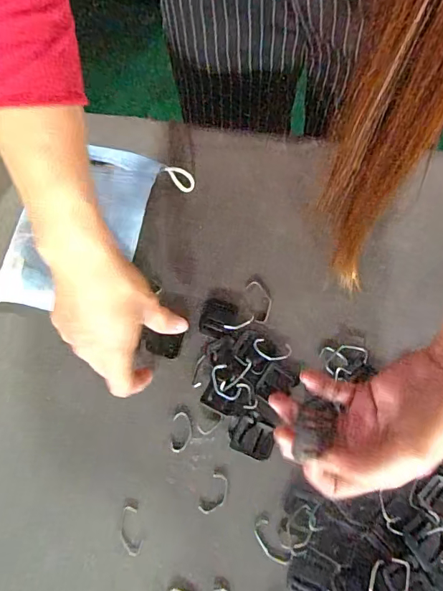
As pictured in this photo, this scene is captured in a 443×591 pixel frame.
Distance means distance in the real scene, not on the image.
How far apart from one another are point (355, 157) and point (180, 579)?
0.366 meters

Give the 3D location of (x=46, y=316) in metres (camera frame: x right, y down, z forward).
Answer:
(-0.165, 0.020, 0.415)

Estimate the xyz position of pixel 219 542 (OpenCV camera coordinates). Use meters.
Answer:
(-0.001, 0.198, 0.353)

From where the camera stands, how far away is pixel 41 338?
0.410 metres

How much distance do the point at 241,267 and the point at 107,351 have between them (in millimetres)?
156

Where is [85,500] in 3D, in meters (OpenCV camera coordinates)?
(-0.115, 0.174, 0.373)

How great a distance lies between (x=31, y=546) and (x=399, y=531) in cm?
30.3

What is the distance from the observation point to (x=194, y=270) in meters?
0.417

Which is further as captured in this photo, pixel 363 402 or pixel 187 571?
pixel 187 571

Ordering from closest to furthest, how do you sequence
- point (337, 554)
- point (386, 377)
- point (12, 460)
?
point (386, 377), point (337, 554), point (12, 460)

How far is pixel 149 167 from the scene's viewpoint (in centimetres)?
42.5

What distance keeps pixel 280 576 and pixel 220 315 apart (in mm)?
213

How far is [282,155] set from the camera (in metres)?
0.442

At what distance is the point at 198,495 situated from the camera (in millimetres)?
363

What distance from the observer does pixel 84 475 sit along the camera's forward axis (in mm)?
378

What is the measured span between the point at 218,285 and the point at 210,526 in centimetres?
20.3

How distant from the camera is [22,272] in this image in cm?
38.8

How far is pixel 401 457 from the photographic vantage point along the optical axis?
240mm

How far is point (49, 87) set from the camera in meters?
0.262

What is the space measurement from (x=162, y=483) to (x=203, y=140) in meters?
0.326

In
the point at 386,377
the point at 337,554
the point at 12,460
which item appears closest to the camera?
the point at 386,377

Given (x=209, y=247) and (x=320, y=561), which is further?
(x=209, y=247)
